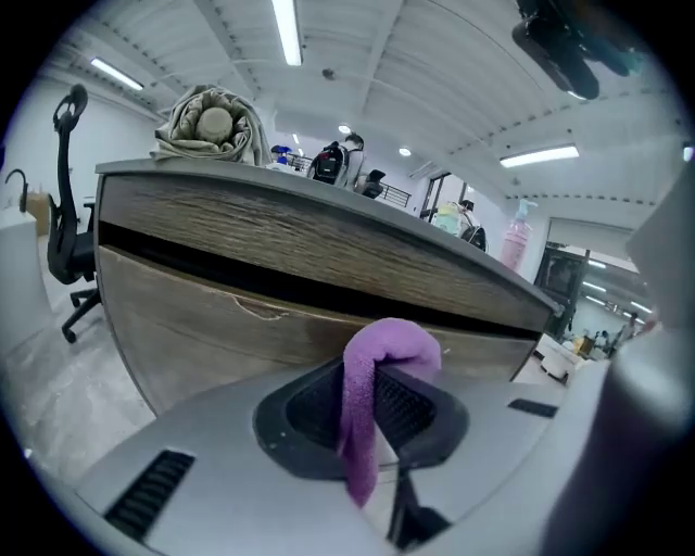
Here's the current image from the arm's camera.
which one closer to camera, the surface at column 495, row 319 or the surface at column 305, row 266? Answer: the surface at column 305, row 266
So how far away from us is the surface at column 210, row 328 in this picture (millimetres)? No need to be exact. Answer: around 117 millimetres
What distance is the surface at column 485, row 222 from the camera at (millimetres)? No need to be exact. Answer: around 3343 millimetres
Could you work out the distance between the surface at column 371, row 293 and the surface at column 485, row 222 (millimetres)? No need to be exact. Answer: around 4898 millimetres
Give me the range from the camera to the surface at column 371, row 293. Measure in millimetres. No need to be exact. Answer: around 128 millimetres
So how far away from us is the surface at column 375, row 260 in this picture (millimetres)? No need to be exact. Answer: around 119 millimetres
Camera-to-surface at column 218, row 253 range (millimetres)? No need to be exact. Answer: around 99 millimetres
